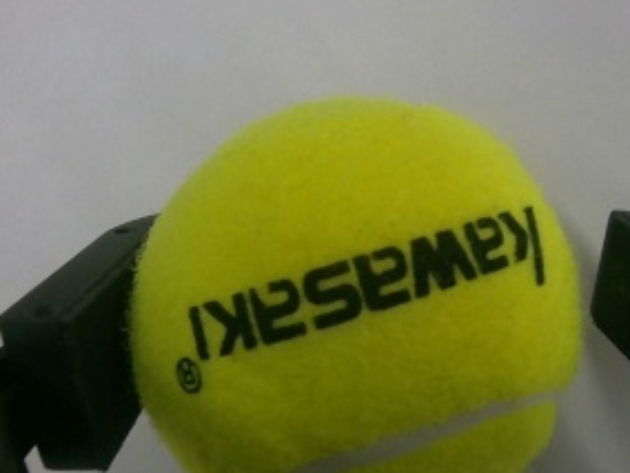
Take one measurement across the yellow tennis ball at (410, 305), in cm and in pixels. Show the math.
Real size ≈ 6.3 cm
Endpoints: (131, 305), (577, 305)
Size in pixels = 577 − 131 = 446 px
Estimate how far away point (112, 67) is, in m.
0.130
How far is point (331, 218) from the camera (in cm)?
6.1
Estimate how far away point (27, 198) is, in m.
0.128
